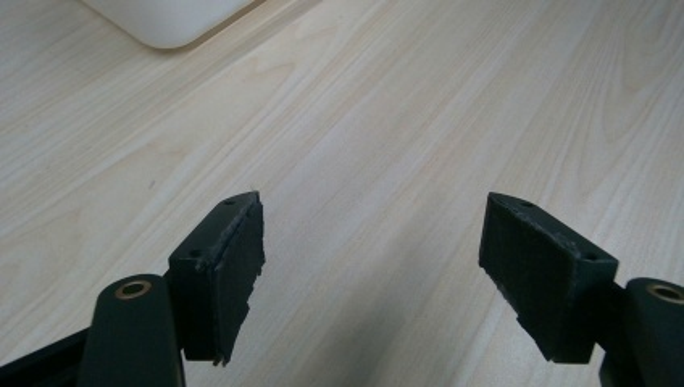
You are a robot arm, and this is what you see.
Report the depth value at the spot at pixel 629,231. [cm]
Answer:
Roughly 15.5 cm
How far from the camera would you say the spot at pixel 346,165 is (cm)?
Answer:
Roughly 17.2 cm
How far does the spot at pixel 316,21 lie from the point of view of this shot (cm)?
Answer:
Roughly 22.5 cm
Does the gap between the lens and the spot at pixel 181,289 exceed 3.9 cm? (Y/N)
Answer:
Y
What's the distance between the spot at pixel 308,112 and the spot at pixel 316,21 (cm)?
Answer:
Roughly 7.6 cm
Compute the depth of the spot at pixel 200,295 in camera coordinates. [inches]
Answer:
Roughly 2.7 in
